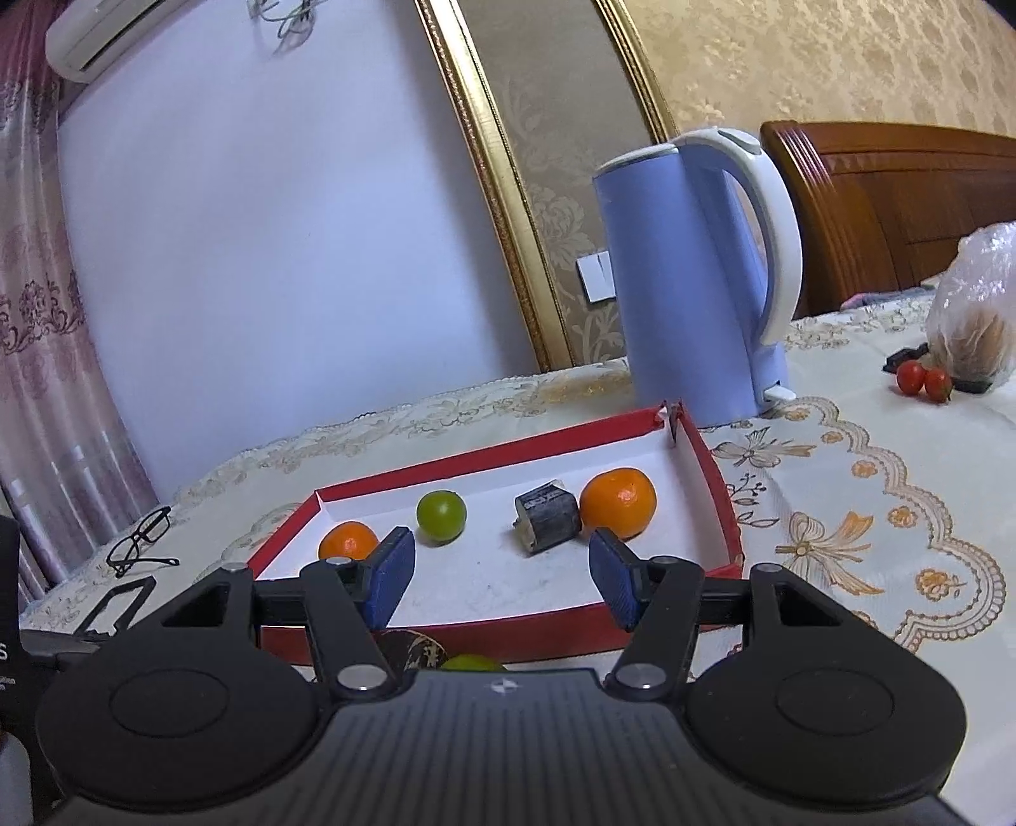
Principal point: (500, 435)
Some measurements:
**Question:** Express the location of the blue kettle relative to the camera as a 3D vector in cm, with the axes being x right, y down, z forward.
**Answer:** 15.5, -8.4, 33.5

